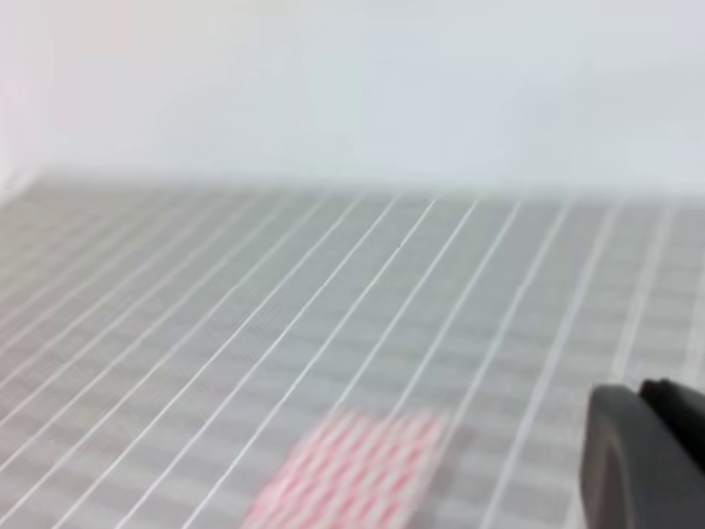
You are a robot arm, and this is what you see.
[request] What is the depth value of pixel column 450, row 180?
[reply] Pixel column 450, row 180 sits about 31.7 in away.
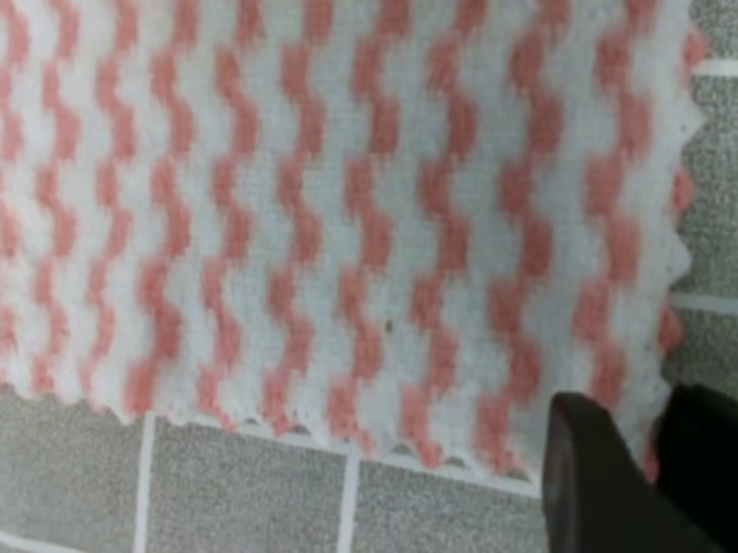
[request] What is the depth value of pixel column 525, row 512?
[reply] Pixel column 525, row 512 sits about 5.1 in away.
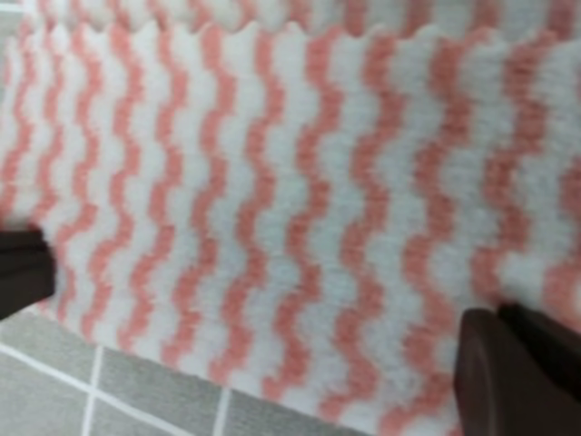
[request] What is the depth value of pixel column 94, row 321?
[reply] Pixel column 94, row 321 sits about 6.8 in away.
